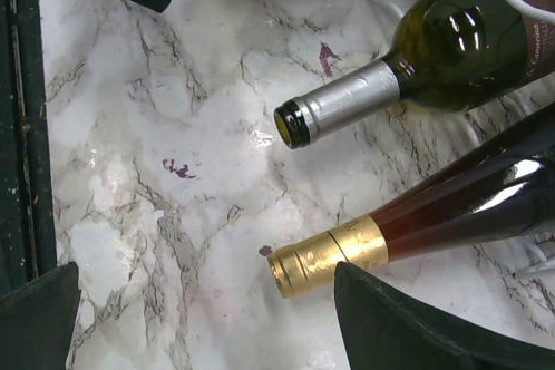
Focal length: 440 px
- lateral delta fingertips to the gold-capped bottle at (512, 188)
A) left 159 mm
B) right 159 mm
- B
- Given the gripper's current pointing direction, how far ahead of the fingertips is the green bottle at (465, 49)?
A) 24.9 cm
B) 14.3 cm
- B
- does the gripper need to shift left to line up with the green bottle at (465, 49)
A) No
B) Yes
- A
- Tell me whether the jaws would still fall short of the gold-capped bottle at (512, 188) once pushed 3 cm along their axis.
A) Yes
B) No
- A
